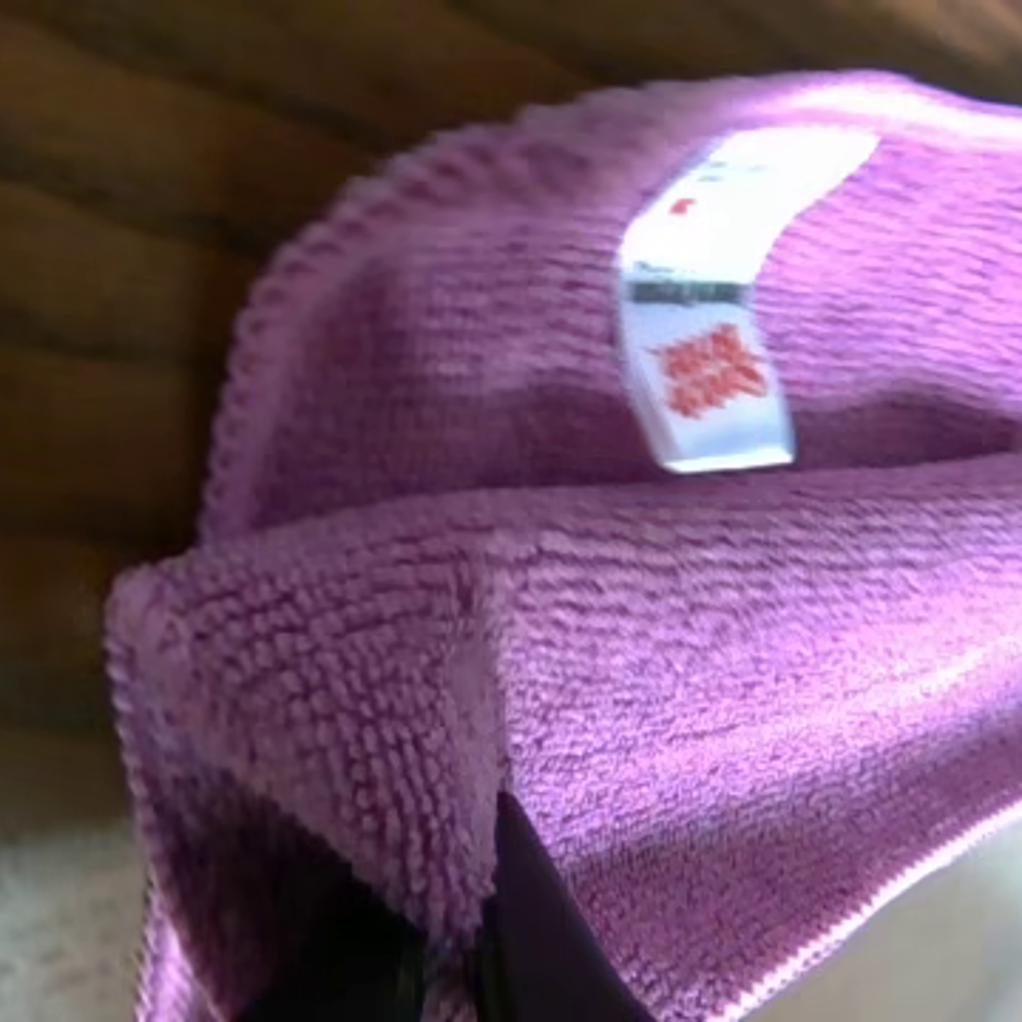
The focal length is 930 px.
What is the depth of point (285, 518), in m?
0.08
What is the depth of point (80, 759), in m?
0.08
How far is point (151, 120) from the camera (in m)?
0.06
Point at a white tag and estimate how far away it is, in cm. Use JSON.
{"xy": [705, 231], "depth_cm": 9.1}
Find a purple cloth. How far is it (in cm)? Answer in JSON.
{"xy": [782, 668], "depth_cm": 11.2}
